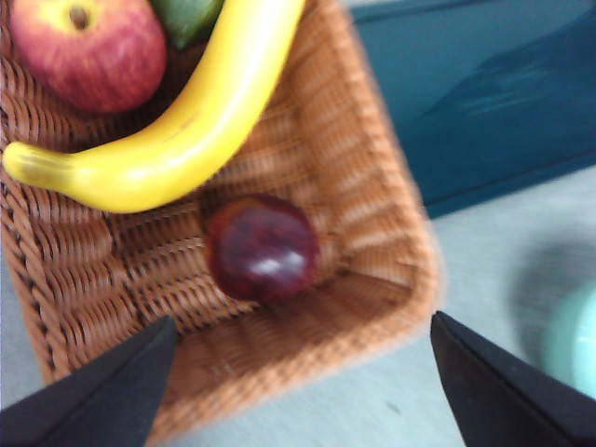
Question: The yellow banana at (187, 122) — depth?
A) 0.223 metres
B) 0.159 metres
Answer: A

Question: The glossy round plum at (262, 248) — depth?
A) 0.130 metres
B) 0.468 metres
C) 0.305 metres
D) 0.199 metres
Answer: D

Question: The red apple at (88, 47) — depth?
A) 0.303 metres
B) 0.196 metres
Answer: B

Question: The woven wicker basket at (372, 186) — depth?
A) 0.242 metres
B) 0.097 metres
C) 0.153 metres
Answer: A

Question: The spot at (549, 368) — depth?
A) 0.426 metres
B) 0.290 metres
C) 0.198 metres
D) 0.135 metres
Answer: B

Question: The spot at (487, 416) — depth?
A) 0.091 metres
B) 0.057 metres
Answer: A

